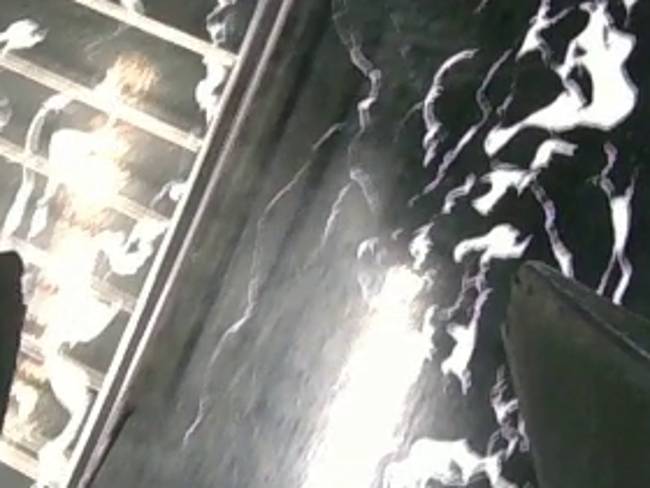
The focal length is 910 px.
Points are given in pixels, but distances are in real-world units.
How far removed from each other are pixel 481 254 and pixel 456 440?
0.065 meters

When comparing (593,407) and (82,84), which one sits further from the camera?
(82,84)

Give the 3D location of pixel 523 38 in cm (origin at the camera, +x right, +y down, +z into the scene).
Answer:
(6.5, -6.8, 29.9)

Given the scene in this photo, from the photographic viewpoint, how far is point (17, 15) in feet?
1.075

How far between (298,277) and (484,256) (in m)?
0.064

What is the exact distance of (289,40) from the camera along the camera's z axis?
0.312 meters

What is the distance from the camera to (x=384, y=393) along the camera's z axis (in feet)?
1.065

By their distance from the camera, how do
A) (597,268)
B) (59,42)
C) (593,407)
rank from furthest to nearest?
(59,42), (597,268), (593,407)

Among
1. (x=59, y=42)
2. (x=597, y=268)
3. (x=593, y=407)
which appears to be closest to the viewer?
(x=593, y=407)

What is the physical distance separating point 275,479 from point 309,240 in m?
0.088

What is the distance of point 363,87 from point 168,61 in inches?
2.80

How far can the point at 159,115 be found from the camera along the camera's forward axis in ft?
1.063

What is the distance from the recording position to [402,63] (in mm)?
307

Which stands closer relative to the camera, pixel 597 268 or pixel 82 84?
pixel 597 268

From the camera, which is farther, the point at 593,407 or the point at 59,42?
the point at 59,42

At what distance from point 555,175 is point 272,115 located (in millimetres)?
98

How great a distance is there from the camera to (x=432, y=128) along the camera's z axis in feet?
1.012

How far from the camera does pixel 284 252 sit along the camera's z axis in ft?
1.062

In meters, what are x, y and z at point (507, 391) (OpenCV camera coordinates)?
(0.061, 0.049, 0.318)

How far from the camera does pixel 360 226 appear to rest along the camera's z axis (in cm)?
31.8

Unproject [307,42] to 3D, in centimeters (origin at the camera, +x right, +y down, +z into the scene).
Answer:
(-0.6, -7.0, 31.2)

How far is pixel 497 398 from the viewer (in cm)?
31.8
